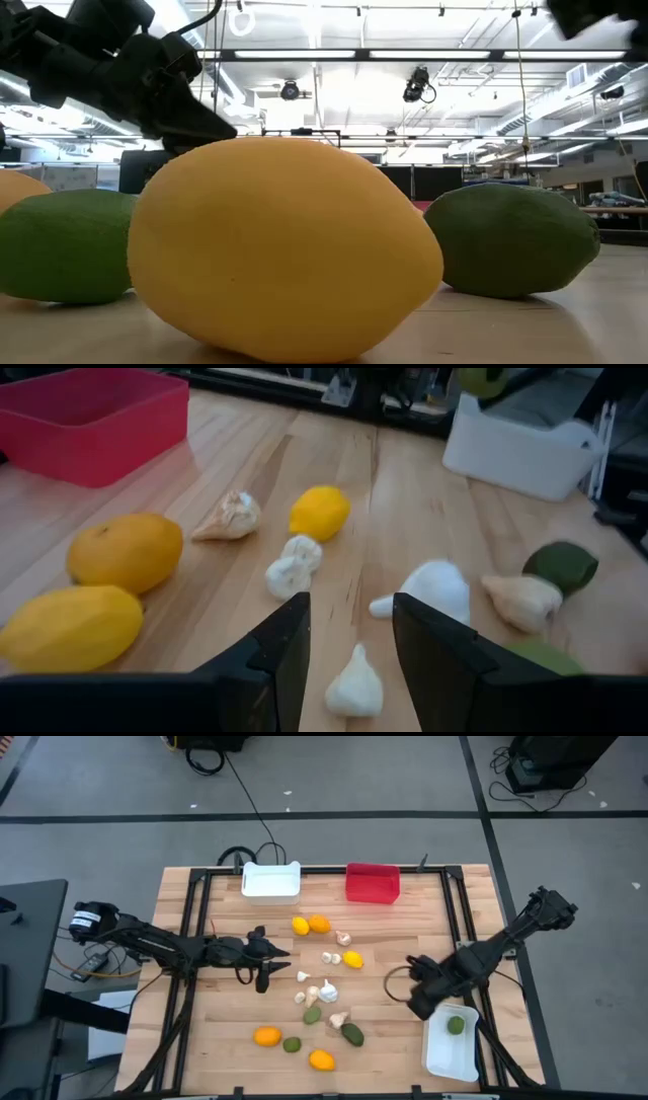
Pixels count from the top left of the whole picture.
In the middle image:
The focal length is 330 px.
How far is the small white garlic-like bulb near (355, 685) beyond where the jaws currently end, along the gripper axis in cm? Round it. Digits only.
=> 6
on the wrist cam picture how far up or down is the small white garlic-like bulb near (355, 685) from where the fingers aim
Answer in cm. Round it.
=> down 9
